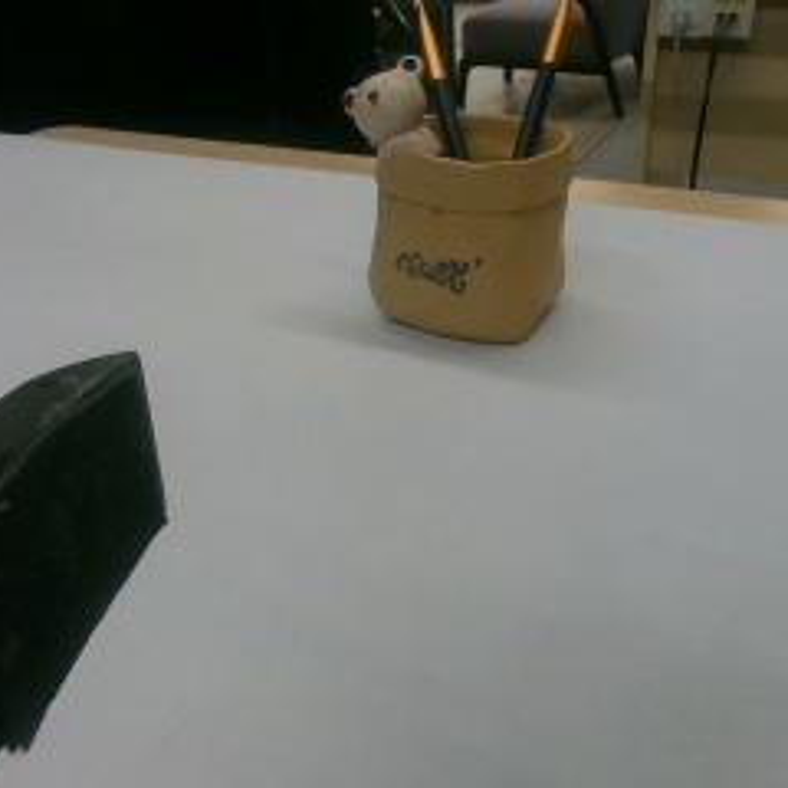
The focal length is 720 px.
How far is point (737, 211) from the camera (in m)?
0.464
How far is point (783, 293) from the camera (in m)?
0.322
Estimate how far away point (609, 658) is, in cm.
17.1
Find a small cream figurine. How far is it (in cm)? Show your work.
Location: (389, 103)
Endpoints: (380, 72), (397, 149)
Apparent size = sqrt((397 - 380)^2 + (149 - 72)^2) = 79 px
Physical size ≈ 2.8 cm
Distance from the camera = focal length * physical size / apparent size = 720 * 2.8 / 79 = 25.5 cm
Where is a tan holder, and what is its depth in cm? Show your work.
Location: (464, 277)
Endpoints: (379, 220), (562, 233)
Apparent size = sqrt((562 - 379)^2 + (233 - 220)^2) = 183 px
Physical size ≈ 7.4 cm
Distance from the camera = focal length * physical size / apparent size = 720 * 7.4 / 183 = 29.1 cm
